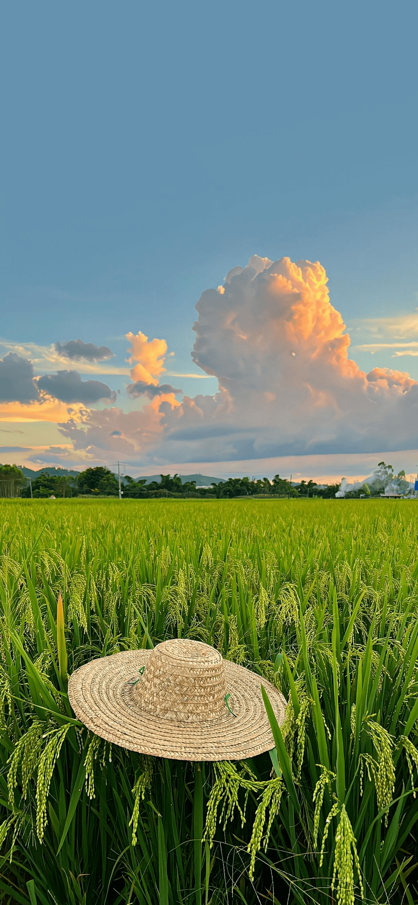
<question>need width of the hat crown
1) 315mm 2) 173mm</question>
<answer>2</answer>
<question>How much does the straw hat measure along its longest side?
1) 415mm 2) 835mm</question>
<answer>1</answer>
